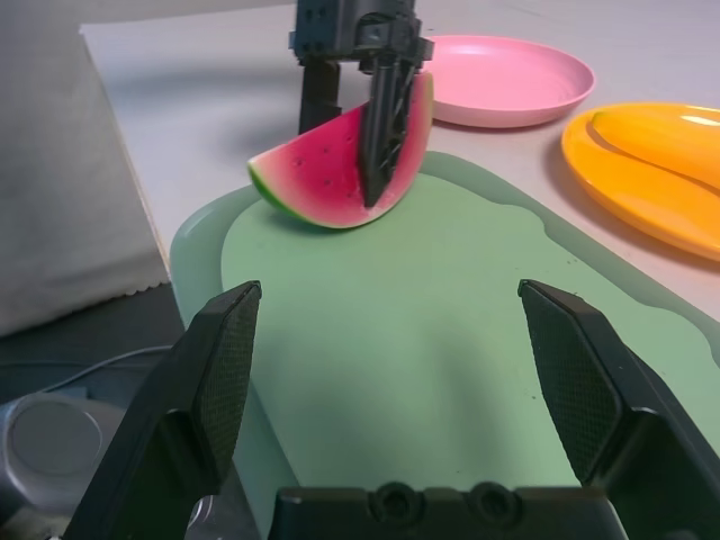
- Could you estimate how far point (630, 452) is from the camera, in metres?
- 0.080 metres
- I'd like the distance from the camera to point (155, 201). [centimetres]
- 29.1 centimetres
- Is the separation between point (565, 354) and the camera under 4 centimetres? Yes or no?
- No
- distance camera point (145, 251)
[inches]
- 48.1 inches
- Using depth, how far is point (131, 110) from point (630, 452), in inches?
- 17.1 inches
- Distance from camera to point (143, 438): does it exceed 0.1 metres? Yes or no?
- No
